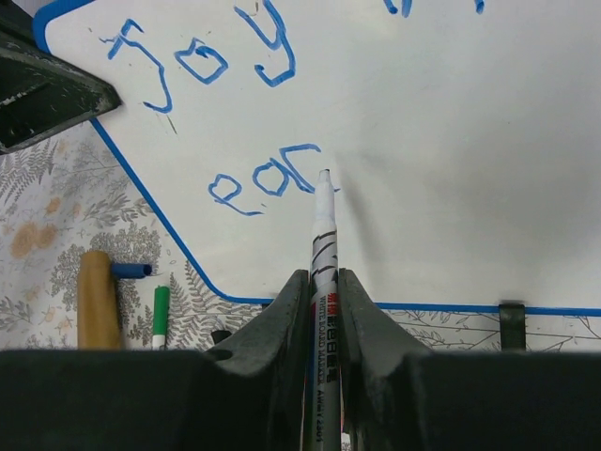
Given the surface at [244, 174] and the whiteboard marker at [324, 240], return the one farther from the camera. The surface at [244, 174].
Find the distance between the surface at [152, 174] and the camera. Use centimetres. About 24.8 cm.
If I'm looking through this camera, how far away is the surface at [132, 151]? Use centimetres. About 24.1 cm.
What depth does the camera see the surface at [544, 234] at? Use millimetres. About 184 mm.
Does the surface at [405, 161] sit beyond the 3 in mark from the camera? Yep.
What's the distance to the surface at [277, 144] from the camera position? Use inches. About 7.9 in.
